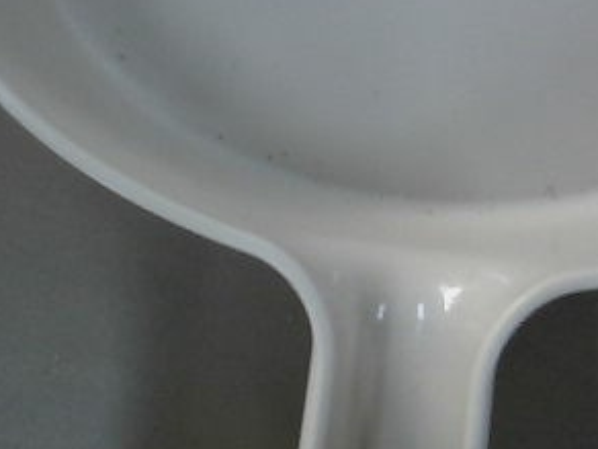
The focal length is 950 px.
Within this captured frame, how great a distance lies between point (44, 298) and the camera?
22.9 cm

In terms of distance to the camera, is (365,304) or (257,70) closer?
(365,304)

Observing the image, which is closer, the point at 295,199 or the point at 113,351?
the point at 295,199

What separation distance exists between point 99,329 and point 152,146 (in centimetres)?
5.0

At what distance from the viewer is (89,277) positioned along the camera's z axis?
0.747 ft

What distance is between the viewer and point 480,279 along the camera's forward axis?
0.513 ft

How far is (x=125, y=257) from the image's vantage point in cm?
22.7

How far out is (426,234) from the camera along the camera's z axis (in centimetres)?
19.6

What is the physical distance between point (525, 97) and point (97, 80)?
0.095m

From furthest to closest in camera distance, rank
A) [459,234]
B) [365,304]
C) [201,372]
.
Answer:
[201,372]
[459,234]
[365,304]

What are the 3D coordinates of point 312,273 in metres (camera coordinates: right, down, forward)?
(0.002, 0.008, 0.156)

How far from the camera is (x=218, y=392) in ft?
0.733

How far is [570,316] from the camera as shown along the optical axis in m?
0.216

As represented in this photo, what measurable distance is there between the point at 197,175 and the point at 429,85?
0.185ft

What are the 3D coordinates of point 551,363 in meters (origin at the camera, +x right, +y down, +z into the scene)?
(0.058, 0.032, 0.216)

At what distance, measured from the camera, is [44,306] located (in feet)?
0.750

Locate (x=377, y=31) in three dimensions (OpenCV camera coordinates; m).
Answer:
(0.018, -0.043, 0.217)

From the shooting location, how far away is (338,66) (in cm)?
21.6

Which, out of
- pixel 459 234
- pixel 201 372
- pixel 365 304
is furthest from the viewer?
pixel 201 372

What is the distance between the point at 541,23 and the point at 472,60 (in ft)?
0.057

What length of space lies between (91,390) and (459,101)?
4.31 inches

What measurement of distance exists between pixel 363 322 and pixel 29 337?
104mm

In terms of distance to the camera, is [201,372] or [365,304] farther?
[201,372]
